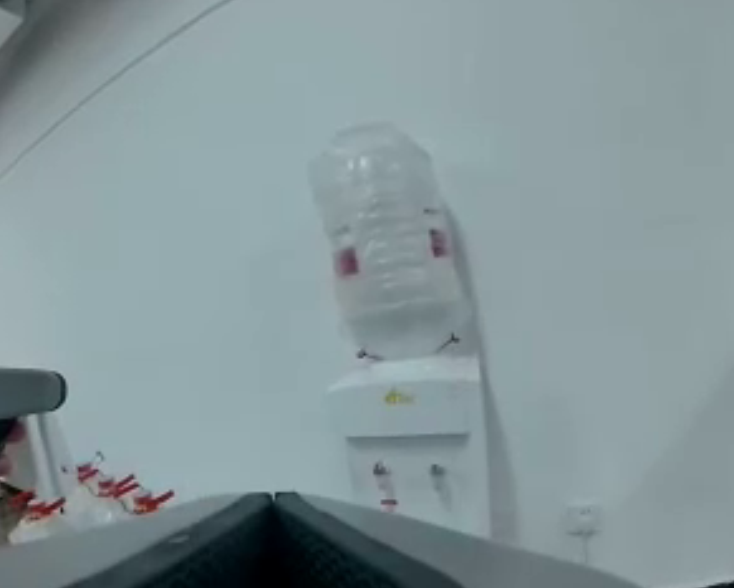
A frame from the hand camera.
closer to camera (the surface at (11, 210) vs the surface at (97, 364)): surface at (97, 364)
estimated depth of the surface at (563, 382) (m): 0.91
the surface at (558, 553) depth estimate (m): 0.90
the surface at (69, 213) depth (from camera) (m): 1.39
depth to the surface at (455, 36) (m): 0.96
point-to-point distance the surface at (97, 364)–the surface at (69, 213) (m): 0.73
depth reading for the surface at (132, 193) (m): 1.27
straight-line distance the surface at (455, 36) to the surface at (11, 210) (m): 2.36
